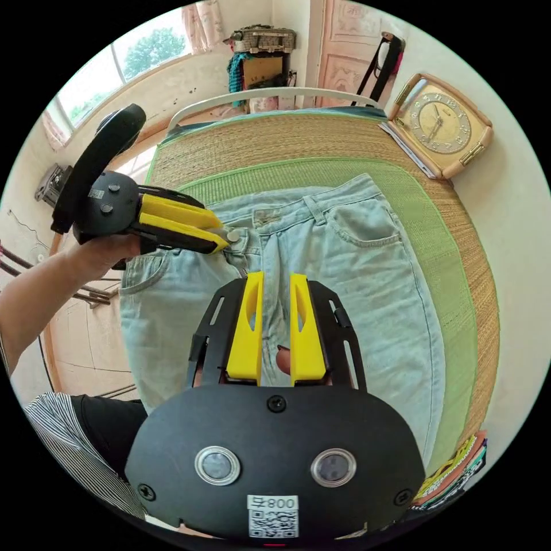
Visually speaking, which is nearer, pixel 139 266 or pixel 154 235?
pixel 154 235

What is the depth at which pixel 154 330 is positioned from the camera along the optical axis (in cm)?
16.7

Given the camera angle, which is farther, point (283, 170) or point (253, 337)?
point (283, 170)

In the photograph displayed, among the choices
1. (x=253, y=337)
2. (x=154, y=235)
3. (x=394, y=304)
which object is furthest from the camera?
(x=394, y=304)

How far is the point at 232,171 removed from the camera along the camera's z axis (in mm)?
235

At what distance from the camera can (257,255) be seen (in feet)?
0.63

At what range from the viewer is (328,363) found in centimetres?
6.2

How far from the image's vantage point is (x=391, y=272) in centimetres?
18.9

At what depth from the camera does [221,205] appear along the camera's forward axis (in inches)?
8.42

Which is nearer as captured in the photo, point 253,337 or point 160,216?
point 253,337

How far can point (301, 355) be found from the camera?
0.07 meters

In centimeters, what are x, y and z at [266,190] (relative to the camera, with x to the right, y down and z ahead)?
(-1.3, -13.5, 22.2)

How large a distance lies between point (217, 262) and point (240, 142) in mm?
271

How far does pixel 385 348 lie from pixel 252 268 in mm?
199

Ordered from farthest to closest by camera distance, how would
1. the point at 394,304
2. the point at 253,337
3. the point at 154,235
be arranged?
the point at 394,304 → the point at 154,235 → the point at 253,337

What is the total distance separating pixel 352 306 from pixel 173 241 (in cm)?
21.0

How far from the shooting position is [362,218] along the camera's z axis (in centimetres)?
20.0

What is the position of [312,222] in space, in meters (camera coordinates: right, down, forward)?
(0.051, -0.075, 0.203)

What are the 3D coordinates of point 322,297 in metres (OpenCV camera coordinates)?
(0.030, 0.011, 0.095)

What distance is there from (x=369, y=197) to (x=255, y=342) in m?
0.26

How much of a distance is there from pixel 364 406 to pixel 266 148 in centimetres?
36.5

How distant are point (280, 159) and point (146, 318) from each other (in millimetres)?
332

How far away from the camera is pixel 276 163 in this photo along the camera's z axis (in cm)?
23.8
